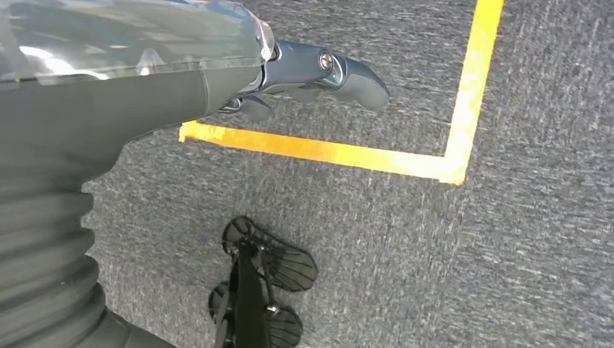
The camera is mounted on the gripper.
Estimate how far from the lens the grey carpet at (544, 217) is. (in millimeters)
524
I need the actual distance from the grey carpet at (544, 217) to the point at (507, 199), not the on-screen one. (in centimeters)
6.5
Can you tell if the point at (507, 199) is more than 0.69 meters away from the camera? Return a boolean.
False
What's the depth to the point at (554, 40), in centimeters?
48.7
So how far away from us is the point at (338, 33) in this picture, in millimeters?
563
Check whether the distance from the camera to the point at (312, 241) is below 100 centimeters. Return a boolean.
True
